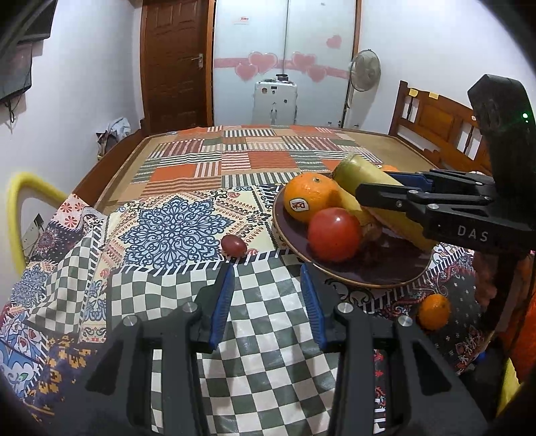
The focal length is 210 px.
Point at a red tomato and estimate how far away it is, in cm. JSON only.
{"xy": [334, 233], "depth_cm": 15.9}
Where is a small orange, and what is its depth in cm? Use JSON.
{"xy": [310, 193], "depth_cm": 19.6}
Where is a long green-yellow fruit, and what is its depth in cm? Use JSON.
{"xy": [354, 171], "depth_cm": 15.8}
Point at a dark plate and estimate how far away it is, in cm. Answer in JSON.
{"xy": [401, 264], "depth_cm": 17.1}
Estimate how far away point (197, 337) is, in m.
0.06
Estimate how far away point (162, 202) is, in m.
0.27
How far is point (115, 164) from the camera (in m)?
0.69
